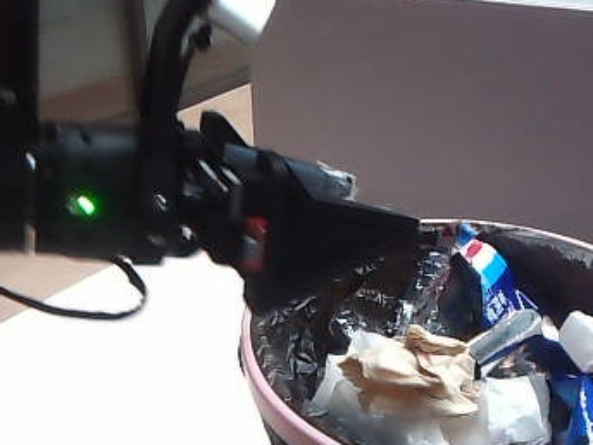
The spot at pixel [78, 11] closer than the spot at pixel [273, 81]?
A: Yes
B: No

B: No

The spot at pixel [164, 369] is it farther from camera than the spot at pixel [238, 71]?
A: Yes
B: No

B: No

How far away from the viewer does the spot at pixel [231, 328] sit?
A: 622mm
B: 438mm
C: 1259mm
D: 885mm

D: 885mm

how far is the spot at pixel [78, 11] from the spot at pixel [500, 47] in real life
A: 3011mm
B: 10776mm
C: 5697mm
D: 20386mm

A: 3011mm

